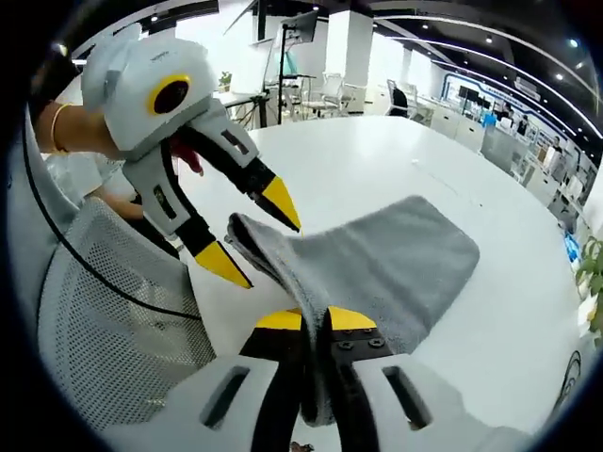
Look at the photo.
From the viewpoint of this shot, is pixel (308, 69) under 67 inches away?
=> No.
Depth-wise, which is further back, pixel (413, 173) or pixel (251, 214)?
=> pixel (413, 173)
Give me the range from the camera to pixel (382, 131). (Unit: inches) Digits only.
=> 27.9
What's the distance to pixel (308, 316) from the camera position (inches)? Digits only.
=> 3.8
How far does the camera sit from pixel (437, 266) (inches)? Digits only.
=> 9.4
